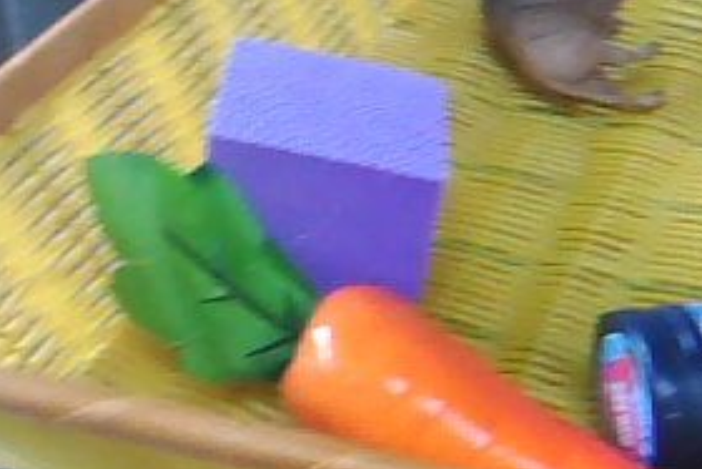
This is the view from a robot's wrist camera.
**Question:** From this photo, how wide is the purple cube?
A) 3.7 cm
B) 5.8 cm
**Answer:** B

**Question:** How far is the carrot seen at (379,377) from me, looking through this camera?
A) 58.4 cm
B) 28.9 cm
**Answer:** B

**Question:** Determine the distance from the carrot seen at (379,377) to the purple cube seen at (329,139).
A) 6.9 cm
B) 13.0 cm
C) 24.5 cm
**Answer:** A

